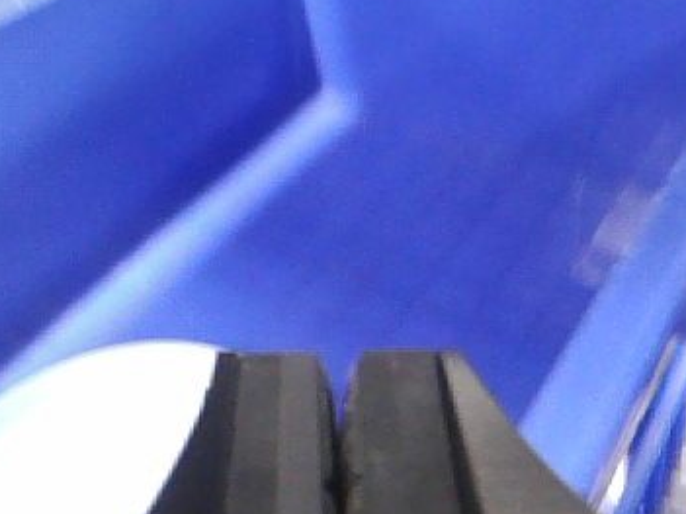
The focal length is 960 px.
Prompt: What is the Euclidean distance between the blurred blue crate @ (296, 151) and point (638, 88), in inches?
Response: About 8.8in apart.

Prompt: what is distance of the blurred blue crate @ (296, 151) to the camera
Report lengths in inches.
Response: The depth is 25.3in.

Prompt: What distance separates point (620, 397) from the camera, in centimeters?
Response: It's about 26.3cm away.

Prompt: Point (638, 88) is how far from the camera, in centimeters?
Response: Roughly 54.2cm.

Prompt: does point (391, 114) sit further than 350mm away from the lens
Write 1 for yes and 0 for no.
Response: 1

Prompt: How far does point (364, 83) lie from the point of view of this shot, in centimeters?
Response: Close to 65.9cm.

